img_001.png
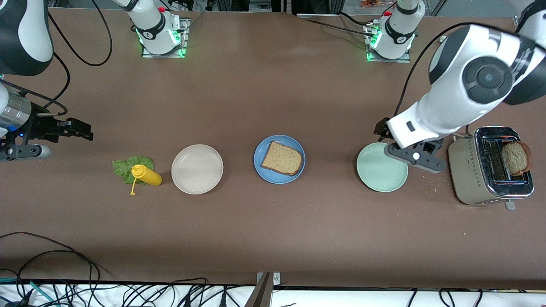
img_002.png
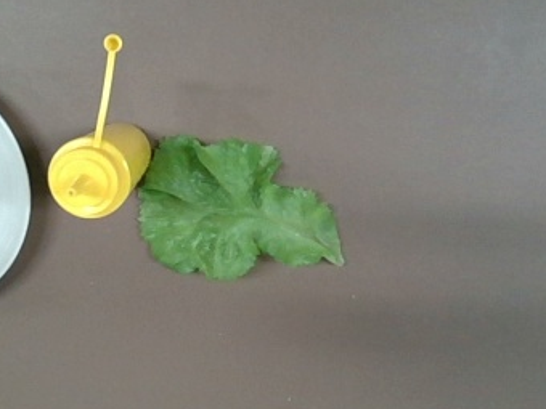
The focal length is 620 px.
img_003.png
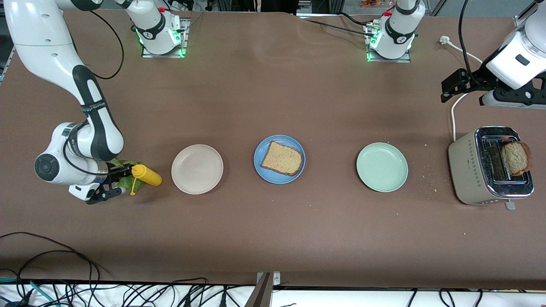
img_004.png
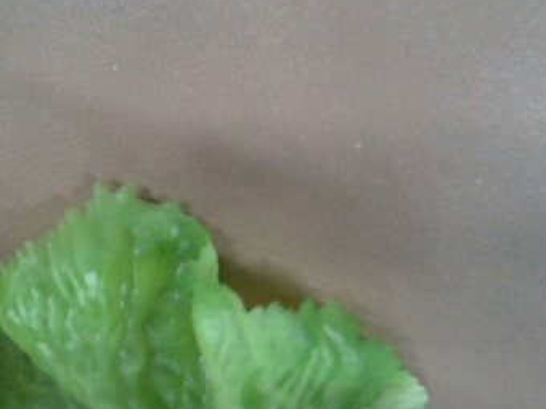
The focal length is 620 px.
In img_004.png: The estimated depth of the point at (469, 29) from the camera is 134 millimetres.
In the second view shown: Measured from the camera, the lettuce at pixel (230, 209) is 489 millimetres away.
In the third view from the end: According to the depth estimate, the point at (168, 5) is 466 millimetres from the camera.
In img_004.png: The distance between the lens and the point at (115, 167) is 142 millimetres.
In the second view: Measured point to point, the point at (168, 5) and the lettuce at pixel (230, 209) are 163 millimetres apart.
